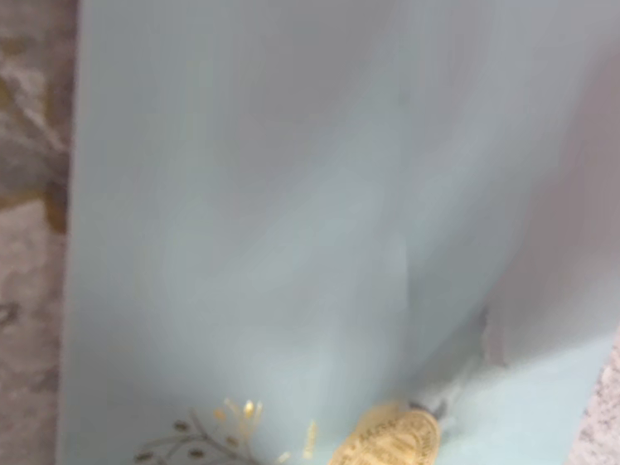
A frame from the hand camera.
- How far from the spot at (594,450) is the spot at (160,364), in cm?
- 12.0 cm or so.
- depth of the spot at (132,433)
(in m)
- Depth: 0.075 m.
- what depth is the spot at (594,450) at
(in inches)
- 5.6 in.
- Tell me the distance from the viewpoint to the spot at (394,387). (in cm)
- Maybe 9.5 cm.
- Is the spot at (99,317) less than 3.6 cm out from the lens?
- no
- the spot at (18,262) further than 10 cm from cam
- no
